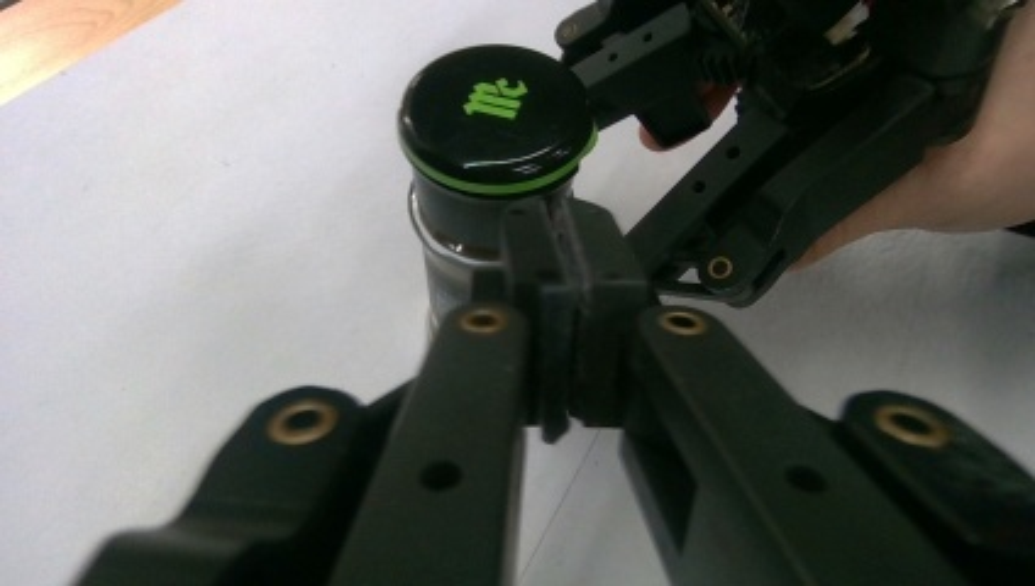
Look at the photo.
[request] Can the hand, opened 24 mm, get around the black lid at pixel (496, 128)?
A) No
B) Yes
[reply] A) No
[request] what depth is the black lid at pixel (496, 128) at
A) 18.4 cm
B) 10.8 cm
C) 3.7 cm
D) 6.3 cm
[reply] B) 10.8 cm
